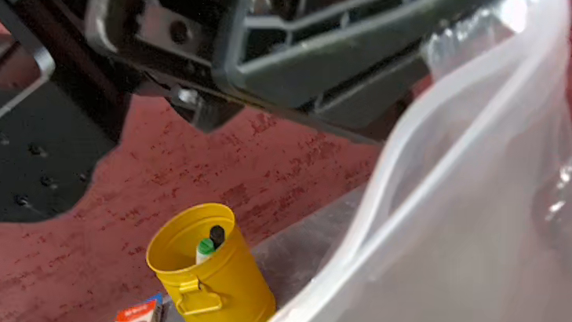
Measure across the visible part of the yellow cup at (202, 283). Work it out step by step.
True span ~ 8.4 cm
Opposite edges: (173, 301), (251, 253)
Span in pixels = sqrt((251 - 173)**2 + (301 - 253)**2) = 92 px
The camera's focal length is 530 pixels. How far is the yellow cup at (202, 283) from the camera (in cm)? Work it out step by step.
Distance from the camera = focal length * true span / span in pixels = 530 * 8.4 / 92 = 48.4 cm
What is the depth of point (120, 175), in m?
0.640
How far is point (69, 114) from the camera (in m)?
0.197
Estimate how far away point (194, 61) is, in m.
0.146
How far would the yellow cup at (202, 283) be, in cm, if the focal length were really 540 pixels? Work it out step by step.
Distance from the camera = focal length * true span / span in pixels = 540 * 8.4 / 92 = 49.3 cm
